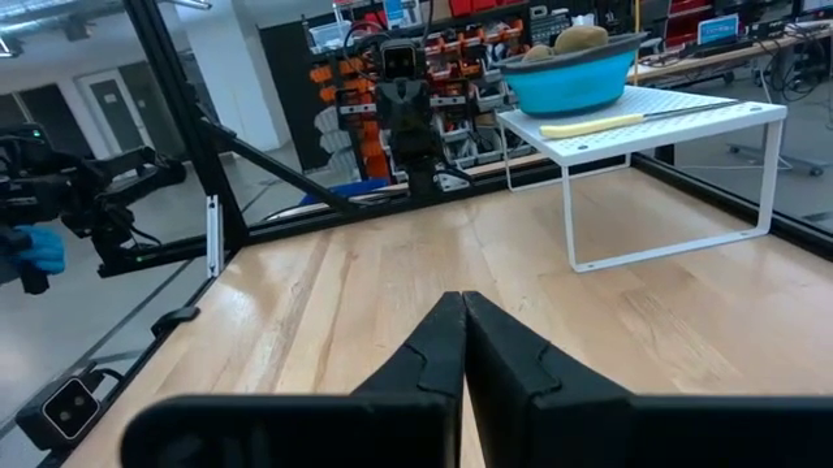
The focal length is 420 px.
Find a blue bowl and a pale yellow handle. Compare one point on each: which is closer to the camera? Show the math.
Blue bowl: at (568, 83), depth ~ 52.0 cm
Pale yellow handle: at (588, 128), depth ~ 45.8 cm
Compare the depths: 45.8 < 52.0
Closer: pale yellow handle
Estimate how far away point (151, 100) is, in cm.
453.0
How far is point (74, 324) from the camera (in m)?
2.610
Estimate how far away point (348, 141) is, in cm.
280.9
